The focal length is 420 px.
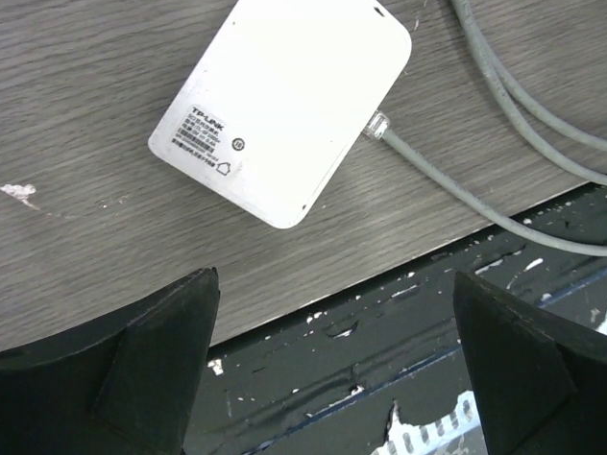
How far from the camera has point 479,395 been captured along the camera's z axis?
117 mm

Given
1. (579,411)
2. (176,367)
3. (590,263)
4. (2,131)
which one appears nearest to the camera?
(579,411)

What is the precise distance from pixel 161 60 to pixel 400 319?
0.18 m

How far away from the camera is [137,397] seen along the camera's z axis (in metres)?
0.09

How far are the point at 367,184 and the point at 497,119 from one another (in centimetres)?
8.3

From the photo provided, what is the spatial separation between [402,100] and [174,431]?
171 millimetres

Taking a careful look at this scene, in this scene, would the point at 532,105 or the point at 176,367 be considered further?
the point at 532,105

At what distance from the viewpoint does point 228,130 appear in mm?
169

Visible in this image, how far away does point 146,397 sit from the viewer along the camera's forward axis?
3.86 inches

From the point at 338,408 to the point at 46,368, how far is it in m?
0.20

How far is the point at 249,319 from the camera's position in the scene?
0.21 meters

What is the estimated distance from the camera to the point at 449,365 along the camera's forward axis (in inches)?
9.71

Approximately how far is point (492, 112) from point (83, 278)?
219mm

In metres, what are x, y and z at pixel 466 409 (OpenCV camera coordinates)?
(0.106, 0.118, 0.258)

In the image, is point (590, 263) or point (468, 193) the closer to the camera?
point (468, 193)

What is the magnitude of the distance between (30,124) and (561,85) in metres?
0.26

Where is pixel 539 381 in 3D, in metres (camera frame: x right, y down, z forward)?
(0.049, 0.032, 0.081)

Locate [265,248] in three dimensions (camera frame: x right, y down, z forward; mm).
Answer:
(-18, 10, 207)

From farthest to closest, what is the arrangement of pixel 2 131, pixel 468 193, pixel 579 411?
pixel 468 193
pixel 2 131
pixel 579 411

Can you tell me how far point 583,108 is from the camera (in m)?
0.23

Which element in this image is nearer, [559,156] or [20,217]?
[20,217]

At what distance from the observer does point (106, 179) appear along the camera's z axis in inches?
7.25

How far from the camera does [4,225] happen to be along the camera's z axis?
0.592ft
